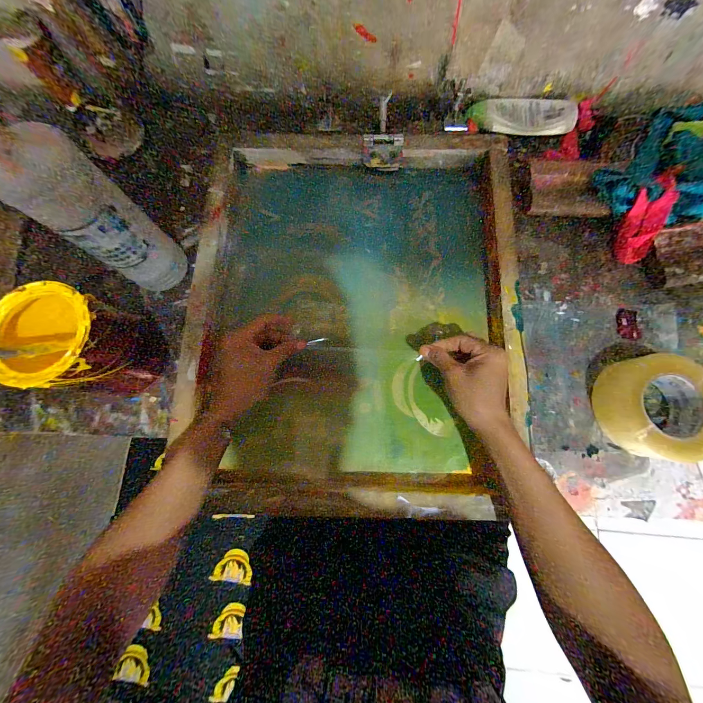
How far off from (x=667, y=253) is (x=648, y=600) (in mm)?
1330

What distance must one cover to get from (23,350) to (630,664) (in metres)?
0.638

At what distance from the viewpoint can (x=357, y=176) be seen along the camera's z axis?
1.558 feet

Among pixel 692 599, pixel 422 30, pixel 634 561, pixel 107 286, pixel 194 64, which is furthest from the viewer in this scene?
pixel 634 561

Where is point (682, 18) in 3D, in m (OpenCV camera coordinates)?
(0.443, -0.445, 0.395)

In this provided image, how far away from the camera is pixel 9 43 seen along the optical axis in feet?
1.393

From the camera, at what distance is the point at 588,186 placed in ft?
1.477

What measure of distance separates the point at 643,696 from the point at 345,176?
0.645m

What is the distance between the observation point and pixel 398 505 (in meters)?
0.357

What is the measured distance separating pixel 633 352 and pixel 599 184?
0.837 feet

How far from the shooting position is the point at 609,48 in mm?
433

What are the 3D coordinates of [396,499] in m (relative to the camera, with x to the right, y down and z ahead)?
(0.054, 0.179, 0.358)

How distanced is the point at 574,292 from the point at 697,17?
0.379m

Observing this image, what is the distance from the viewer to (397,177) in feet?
1.560

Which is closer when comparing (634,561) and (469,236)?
(469,236)

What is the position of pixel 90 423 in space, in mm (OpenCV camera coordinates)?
(-367, 102, 417)

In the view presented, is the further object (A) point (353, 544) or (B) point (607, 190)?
(B) point (607, 190)

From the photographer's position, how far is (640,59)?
0.441m

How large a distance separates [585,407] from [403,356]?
0.260 meters

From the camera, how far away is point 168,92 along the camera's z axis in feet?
1.631

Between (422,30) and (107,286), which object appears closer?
(107,286)

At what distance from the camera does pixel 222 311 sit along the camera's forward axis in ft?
1.350

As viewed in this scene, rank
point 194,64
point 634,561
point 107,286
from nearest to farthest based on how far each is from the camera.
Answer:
1. point 107,286
2. point 194,64
3. point 634,561
